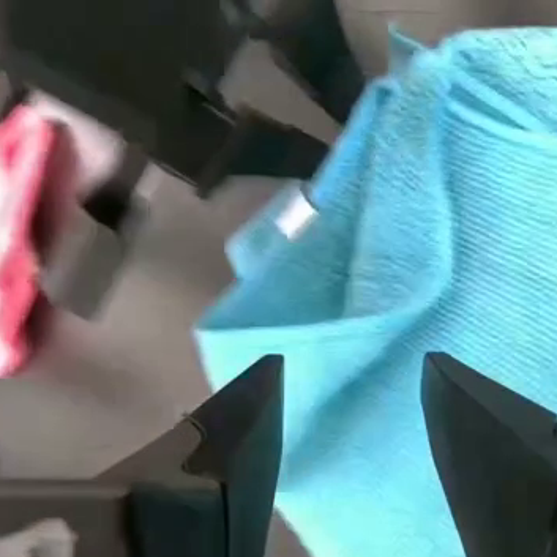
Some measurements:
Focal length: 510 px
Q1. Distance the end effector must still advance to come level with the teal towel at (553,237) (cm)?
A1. 5 cm

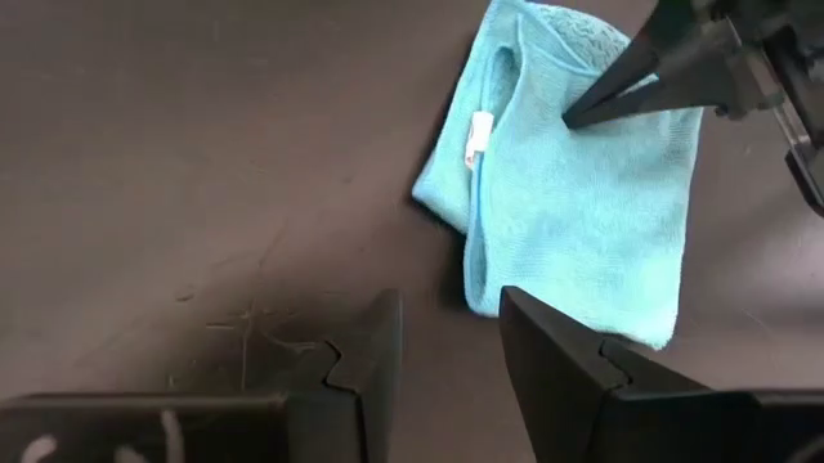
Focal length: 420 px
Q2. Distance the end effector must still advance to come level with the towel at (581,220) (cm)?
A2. 11 cm

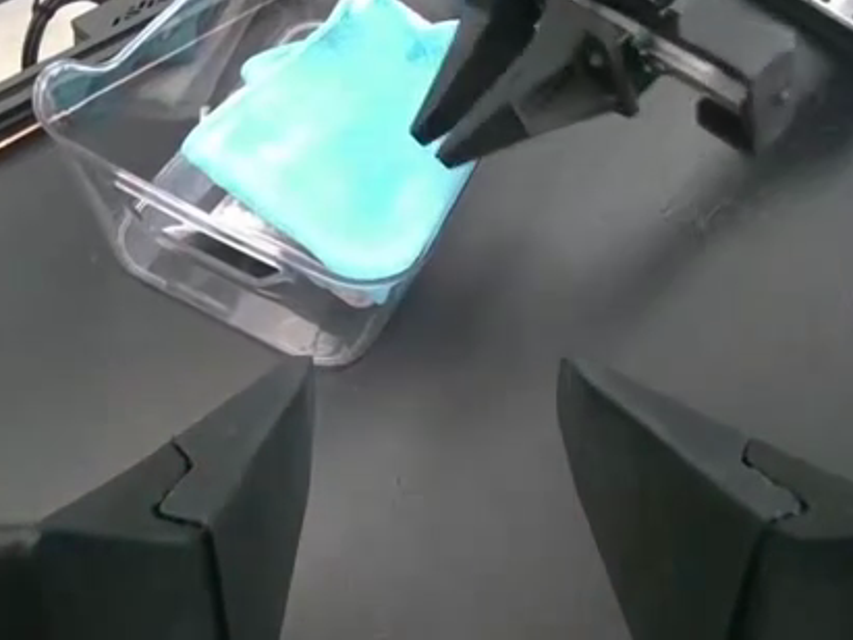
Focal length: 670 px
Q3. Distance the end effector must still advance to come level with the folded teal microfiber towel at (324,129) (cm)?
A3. 26 cm

